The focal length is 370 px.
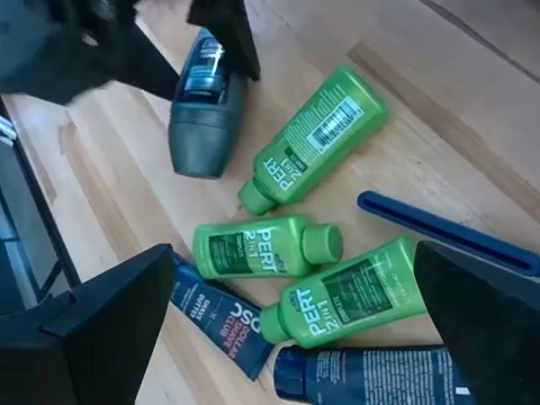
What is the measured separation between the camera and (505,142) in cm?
17.0

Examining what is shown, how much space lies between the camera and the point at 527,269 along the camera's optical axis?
0.522 feet

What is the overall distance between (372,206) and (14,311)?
255.4 centimetres

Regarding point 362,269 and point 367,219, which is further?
point 367,219

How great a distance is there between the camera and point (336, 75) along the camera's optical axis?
0.192 meters

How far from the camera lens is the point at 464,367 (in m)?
0.087

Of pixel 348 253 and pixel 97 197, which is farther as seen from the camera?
pixel 97 197

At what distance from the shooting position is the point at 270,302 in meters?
0.240

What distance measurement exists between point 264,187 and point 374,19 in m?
0.113

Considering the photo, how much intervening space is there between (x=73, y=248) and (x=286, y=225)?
0.273 meters

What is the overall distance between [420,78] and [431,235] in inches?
3.25

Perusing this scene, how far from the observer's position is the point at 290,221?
20.8 centimetres

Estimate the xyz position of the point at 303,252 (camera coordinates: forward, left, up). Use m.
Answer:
(0.205, -0.018, -0.028)

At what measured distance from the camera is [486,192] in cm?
17.4

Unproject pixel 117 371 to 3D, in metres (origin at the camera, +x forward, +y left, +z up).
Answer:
(0.075, 0.031, -0.035)

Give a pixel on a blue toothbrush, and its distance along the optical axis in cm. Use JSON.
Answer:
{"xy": [450, 235], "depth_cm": 17.7}

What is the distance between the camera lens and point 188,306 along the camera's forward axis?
0.822 feet

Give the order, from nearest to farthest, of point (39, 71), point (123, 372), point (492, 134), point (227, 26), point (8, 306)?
point (123, 372) → point (39, 71) → point (492, 134) → point (227, 26) → point (8, 306)
